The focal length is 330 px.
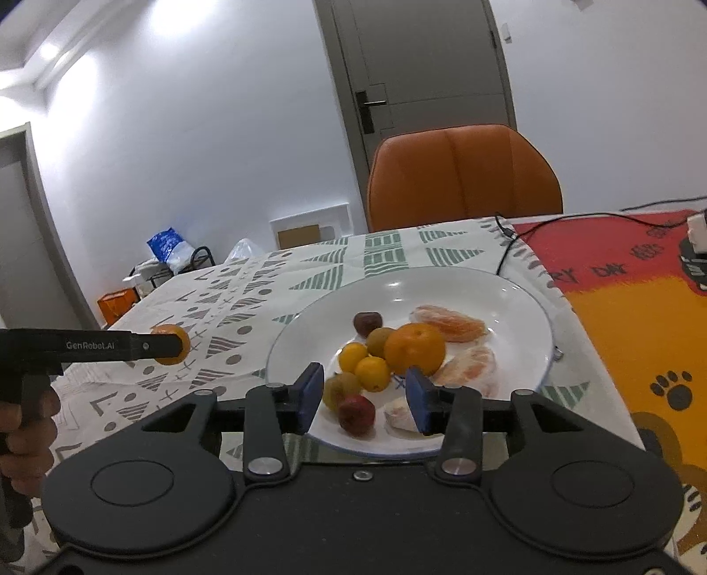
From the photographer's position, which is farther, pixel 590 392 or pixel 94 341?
pixel 590 392

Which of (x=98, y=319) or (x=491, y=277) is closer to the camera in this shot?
(x=491, y=277)

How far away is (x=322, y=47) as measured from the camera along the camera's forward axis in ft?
4.36

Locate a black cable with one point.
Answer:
[506,248]

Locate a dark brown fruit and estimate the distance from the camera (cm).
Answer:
(368,323), 28.0 cm

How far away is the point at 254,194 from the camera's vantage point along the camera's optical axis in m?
1.73

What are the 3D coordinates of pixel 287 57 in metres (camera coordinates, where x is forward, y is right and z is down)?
(1.361, -0.392, -1.214)

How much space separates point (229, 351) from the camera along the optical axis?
1.057 feet

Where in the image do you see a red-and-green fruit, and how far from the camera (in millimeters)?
(356, 414), 182 millimeters

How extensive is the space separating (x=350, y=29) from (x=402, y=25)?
263 millimetres

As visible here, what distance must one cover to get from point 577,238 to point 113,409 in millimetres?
626

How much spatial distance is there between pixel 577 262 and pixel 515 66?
141.7 cm

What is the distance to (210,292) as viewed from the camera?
1.607ft

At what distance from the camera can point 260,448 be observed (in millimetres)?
62

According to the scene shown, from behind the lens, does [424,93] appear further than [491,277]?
Yes

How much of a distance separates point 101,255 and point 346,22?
2.38 metres

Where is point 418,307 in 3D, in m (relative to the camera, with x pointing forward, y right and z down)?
(0.280, 0.047, 0.012)

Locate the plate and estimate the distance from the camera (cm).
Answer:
(508, 292), 24.9 cm

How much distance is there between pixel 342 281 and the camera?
1.334 ft

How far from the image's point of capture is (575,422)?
0.07 metres

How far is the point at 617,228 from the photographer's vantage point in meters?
0.40

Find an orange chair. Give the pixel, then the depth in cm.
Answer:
(464, 177), 74.9 cm
